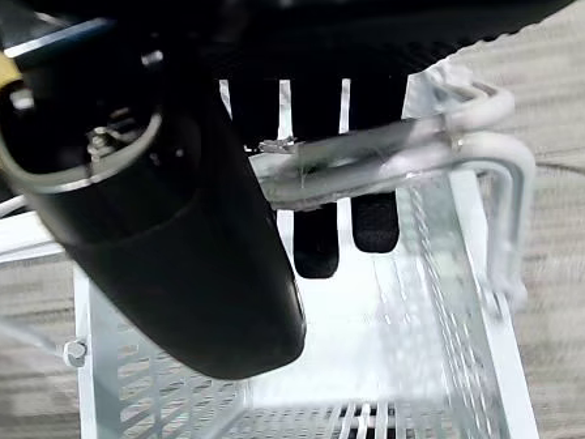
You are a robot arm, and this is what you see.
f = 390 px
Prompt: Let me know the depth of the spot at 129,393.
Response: About 0.278 metres

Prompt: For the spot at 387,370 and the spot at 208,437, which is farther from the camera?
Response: The spot at 387,370

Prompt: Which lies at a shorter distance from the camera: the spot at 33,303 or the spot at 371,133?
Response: The spot at 371,133

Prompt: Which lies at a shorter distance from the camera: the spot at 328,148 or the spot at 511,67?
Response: The spot at 328,148

